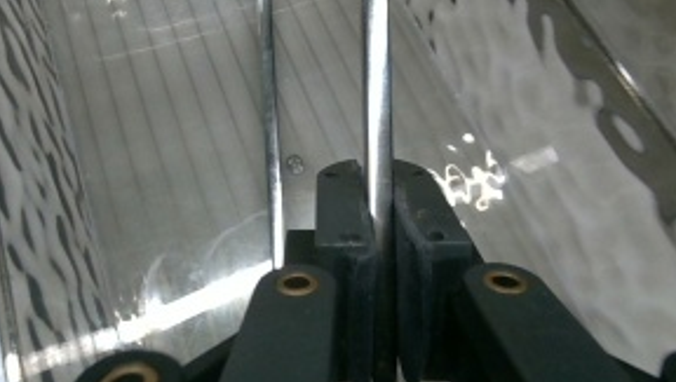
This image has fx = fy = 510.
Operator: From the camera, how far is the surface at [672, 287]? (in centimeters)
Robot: about 14.0 centimeters
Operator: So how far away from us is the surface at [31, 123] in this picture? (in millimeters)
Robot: about 147 millimeters
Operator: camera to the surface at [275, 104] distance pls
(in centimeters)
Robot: about 20.2 centimeters
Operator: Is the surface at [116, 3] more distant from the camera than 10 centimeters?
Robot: yes
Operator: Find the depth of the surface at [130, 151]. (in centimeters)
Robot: about 18.8 centimeters
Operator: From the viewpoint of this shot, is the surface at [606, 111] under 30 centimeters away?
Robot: yes
